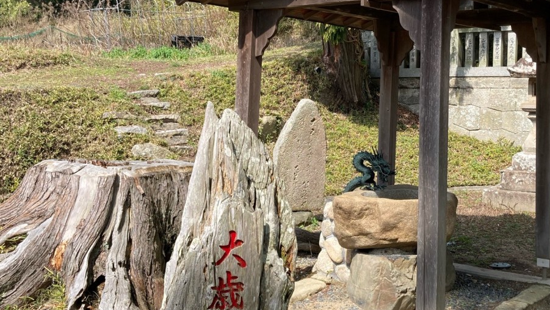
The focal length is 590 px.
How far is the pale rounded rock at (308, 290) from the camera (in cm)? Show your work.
Opposite edges: (290, 302), (326, 283)
True size ≈ 37.0 cm
Size in pixels = √((326 - 290)² + (302 - 283)²) = 41 px
Distance = focal length · true size / size in pixels = 590 · 37.0 / 41 = 532.4 cm
